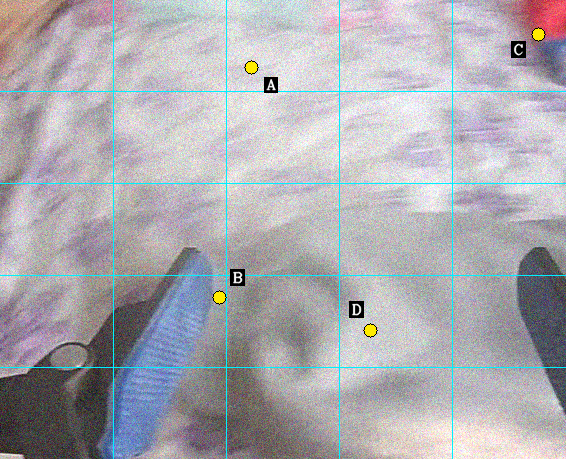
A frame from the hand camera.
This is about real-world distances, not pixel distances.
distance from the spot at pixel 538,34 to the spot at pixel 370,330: 44.8 centimeters
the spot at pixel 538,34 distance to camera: 50.3 centimeters
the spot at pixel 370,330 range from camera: 24.9 centimeters
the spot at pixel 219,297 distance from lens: 25.2 centimeters
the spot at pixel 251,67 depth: 49.8 centimeters
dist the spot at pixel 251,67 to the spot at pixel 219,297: 31.5 centimeters
